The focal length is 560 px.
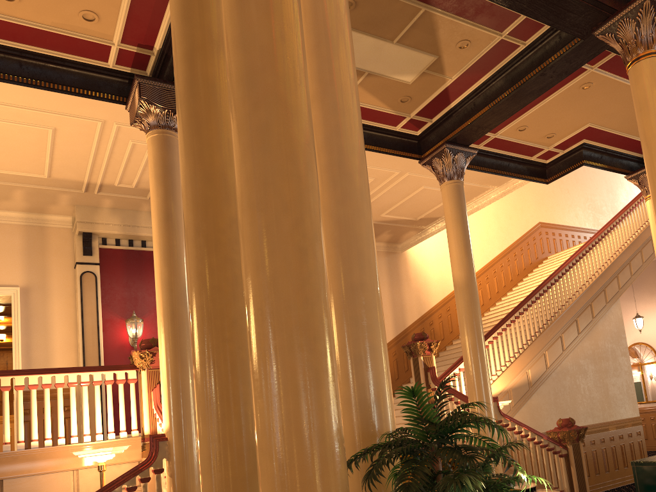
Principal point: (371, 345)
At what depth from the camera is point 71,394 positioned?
6.44 m

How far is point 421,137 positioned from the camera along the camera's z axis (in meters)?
8.57

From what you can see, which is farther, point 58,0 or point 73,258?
point 73,258

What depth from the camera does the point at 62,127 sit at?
7.44m

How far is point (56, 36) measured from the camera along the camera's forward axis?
5.68 m

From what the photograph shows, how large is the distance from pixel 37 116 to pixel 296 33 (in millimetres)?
6431

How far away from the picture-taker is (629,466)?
38.4 ft

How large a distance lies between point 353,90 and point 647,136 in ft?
12.3

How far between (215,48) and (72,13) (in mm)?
3505

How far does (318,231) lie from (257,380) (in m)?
0.65

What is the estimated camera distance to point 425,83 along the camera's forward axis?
727 centimetres

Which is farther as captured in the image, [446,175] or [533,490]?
[446,175]

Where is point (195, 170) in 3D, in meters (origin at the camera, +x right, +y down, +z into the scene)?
(-0.95, -0.93, 2.95)

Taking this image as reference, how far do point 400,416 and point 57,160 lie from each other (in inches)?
296

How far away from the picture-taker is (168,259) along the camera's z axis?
5.94m

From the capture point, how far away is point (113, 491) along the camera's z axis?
17.6 ft

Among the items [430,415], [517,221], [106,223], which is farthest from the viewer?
[517,221]

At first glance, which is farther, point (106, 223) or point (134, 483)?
point (106, 223)

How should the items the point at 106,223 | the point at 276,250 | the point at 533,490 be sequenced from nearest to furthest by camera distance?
the point at 276,250, the point at 533,490, the point at 106,223

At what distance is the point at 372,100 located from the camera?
7.50 metres

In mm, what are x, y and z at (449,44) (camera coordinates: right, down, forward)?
(863, -3538, 6552)

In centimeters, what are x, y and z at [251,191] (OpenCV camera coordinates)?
(-49, -61, 222)

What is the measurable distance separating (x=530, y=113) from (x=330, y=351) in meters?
7.41
